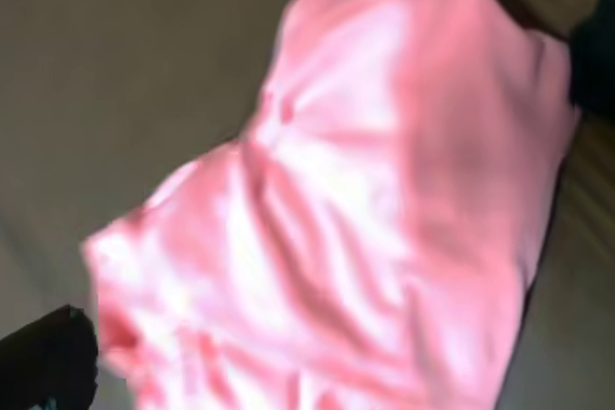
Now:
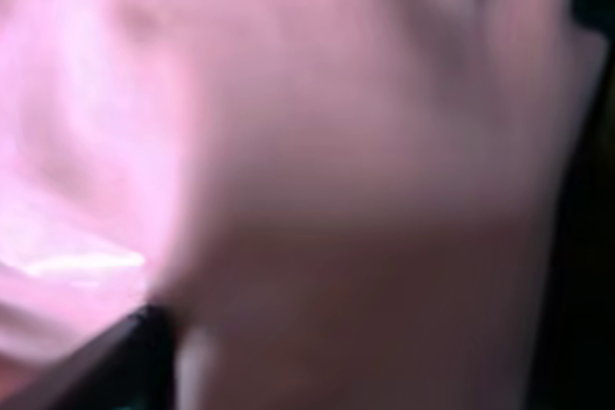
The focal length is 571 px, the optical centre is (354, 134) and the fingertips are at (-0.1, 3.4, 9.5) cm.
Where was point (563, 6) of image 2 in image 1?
[564, 97]
